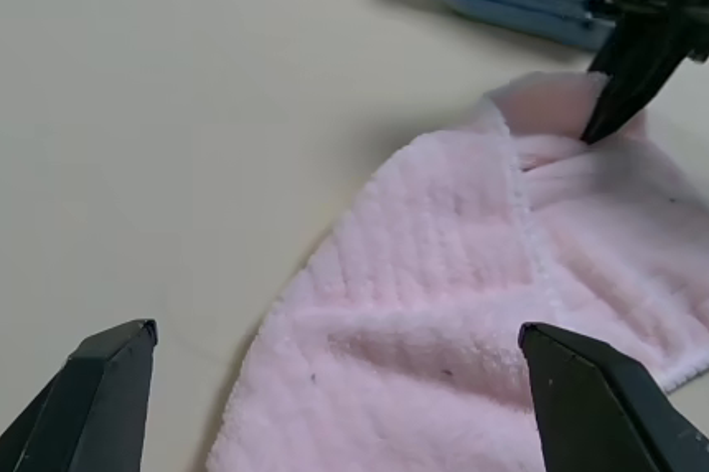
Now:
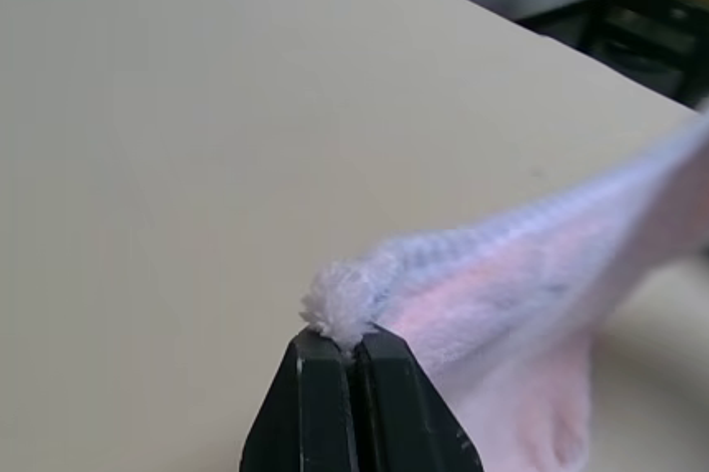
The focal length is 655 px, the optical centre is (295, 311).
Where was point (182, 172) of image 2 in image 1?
out of view
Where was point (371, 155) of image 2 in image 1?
out of view
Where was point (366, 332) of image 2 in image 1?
moved
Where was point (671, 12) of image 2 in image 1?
out of view
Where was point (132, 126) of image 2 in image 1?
out of view
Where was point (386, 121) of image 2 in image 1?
out of view
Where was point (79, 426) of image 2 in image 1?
out of view
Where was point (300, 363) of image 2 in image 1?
on the gripper
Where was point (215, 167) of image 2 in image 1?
out of view
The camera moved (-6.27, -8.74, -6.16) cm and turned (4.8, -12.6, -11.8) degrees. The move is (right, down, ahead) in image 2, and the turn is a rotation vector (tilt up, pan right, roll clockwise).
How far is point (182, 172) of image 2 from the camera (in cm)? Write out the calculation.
Match in image 1: out of view, so can't triangulate
Estimated depth ≈ 52.0 cm
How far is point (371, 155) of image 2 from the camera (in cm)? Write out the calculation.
Match in image 1: out of view, so can't triangulate
Estimated depth ≈ 56.4 cm
